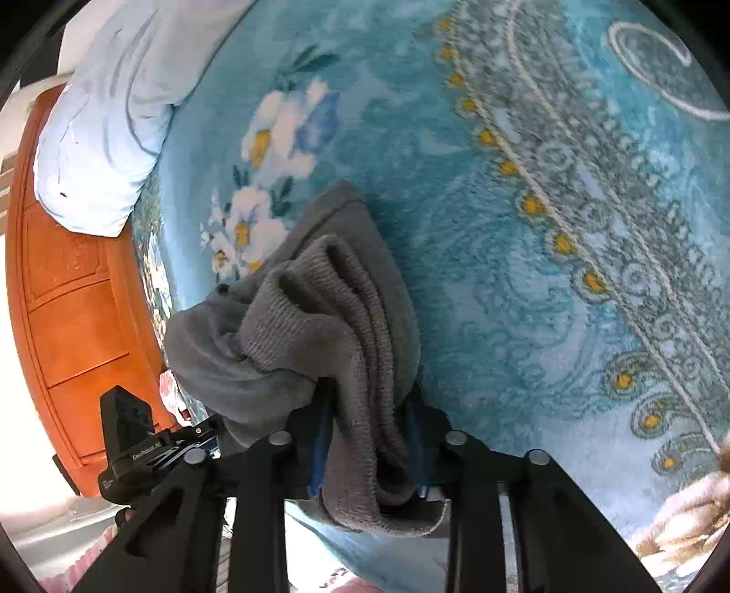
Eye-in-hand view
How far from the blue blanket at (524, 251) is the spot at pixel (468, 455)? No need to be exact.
roughly 7 cm
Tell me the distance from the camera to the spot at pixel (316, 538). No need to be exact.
The camera is 34 cm from the spot at pixel (316, 538).
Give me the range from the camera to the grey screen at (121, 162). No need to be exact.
I can't spot any grey screen.
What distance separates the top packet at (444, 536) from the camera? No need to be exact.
This photo doesn't show any top packet.
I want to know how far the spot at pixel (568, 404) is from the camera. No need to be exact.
It's about 8 cm away.
